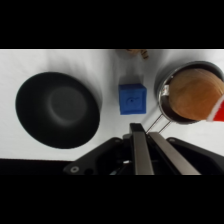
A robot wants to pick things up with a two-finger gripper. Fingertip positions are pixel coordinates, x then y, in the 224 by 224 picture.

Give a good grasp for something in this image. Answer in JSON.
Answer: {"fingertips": [[114, 98], [148, 97]]}

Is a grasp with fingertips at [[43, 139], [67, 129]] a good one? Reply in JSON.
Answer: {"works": false, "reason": "slips"}

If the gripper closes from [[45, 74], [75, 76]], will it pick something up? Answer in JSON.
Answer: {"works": false, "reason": "too_narrow"}

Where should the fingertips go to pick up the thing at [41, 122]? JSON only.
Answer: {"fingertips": [[43, 62], [51, 94]]}

